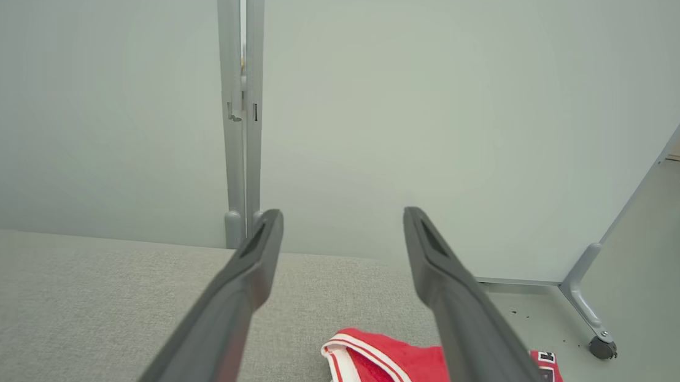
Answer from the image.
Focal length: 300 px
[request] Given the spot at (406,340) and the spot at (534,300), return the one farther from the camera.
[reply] the spot at (534,300)
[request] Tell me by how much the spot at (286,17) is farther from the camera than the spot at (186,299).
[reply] ~12.2 cm
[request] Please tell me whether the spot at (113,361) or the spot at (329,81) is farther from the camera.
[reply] the spot at (329,81)
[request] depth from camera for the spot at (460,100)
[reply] ~54.5 cm
